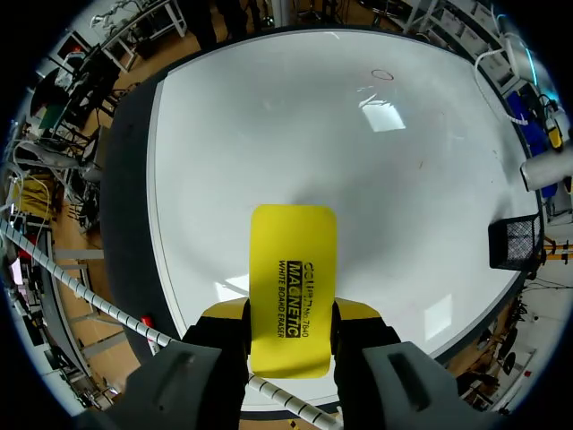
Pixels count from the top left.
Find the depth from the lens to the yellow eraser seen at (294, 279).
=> 91 millimeters
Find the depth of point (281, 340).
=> 84 millimeters
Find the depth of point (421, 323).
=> 165 millimeters
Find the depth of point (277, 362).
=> 82 millimeters
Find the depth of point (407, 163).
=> 186 millimeters
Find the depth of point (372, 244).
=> 179 millimeters
